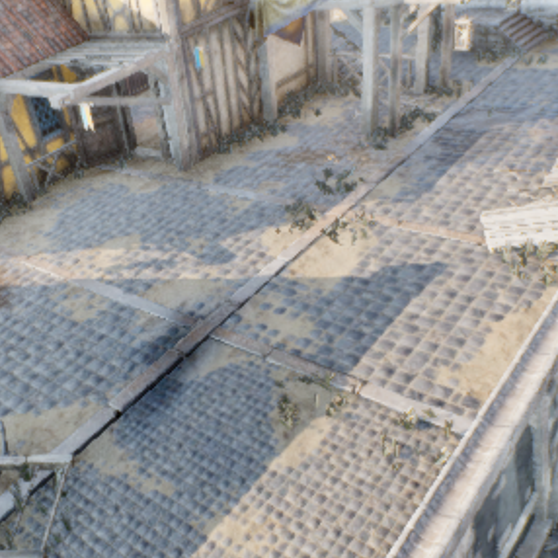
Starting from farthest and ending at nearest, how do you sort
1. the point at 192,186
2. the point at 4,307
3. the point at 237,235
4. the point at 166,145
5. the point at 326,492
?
1. the point at 166,145
2. the point at 192,186
3. the point at 237,235
4. the point at 4,307
5. the point at 326,492

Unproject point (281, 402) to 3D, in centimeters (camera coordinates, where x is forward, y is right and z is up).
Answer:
(819, -1, -162)

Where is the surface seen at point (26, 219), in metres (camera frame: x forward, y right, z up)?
(13.76, -5.88, 1.40)

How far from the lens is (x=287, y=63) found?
692 inches

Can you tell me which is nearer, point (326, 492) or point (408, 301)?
point (326, 492)

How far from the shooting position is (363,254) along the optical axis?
446 inches

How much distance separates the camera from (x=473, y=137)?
14.9 metres

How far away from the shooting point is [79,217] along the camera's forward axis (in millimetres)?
13576

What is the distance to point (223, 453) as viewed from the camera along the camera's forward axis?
7.76 m

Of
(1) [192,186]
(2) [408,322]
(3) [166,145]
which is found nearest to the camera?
(2) [408,322]

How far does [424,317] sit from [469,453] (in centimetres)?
261

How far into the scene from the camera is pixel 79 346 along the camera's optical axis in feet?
31.8

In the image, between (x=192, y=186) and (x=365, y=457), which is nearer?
(x=365, y=457)

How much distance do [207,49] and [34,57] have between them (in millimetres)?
3966

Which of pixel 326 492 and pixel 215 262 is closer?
pixel 326 492

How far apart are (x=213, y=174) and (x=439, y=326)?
7.13 m

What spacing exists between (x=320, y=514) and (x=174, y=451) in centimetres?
199

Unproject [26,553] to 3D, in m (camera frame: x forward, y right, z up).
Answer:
(6.35, -2.79, -3.05)

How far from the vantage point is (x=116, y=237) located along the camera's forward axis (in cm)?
1266

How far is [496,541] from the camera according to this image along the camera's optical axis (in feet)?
29.1

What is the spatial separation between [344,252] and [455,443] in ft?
14.6

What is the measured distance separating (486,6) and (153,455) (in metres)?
17.9

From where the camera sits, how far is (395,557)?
254 inches
